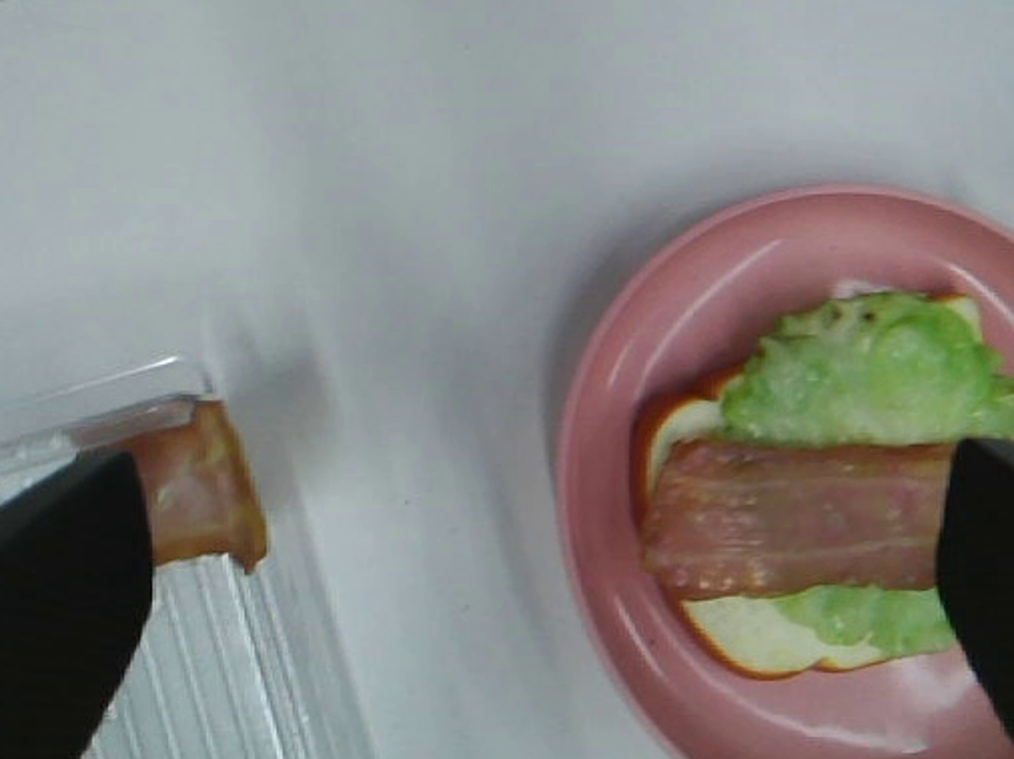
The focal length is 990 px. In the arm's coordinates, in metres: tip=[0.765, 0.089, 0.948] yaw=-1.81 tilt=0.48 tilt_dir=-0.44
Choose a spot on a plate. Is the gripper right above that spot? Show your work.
Plate: pixel (912, 719)
Spot straight below the gripper: (465, 414)
Error right in the picture ~ 0.151 m
Error up in the picture ~ -0.098 m
Picture right, in the arm's axes = (cos(yaw), sin(yaw)) = (cos(-1.81), sin(-1.81)) = (-0.237, -0.972)
Picture up, in the arm's axes = (-sin(yaw), cos(yaw)) = (0.972, -0.237)
Move = error right * picture right + error up * picture up = 0.151 * (-0.237, -0.972) + (-0.098) * (0.972, -0.237) = (-0.131, -0.124) m
New position = tip + move = (0.765, 0.089) + (-0.131, -0.124) = (0.634, -0.035) m
Length of the move = sqrt((-0.131)**2 + (-0.124)**2) = 0.180 m
Lined up (within 0.02 m)? 0.180 >= 0.02, so no
